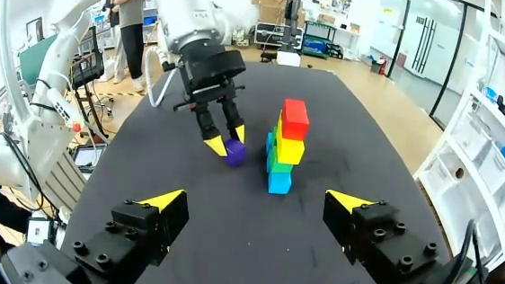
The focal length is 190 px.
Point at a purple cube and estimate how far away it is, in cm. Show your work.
Pixel: (235, 148)
Edges: (235, 139), (235, 165)
Apparent size = 165 − 139 = 26 px
Actual size ≈ 4.4 cm
Depth = focal length × actual size / apparent size = 190 × 4.4 / 26 = 32.2 cm
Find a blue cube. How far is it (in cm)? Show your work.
Pixel: (279, 181)
Edges: (268, 183), (291, 183)
Apparent size = 291 − 268 = 23 px
Actual size ≈ 3.5 cm
Depth = focal length × actual size / apparent size = 190 × 3.5 / 23 = 28.9 cm
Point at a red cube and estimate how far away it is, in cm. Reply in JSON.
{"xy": [294, 119], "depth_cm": 24.3}
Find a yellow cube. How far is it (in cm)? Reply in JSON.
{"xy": [289, 150], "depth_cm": 24.8}
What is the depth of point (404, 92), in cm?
321.7
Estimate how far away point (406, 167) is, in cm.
35.6
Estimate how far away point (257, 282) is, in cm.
17.2
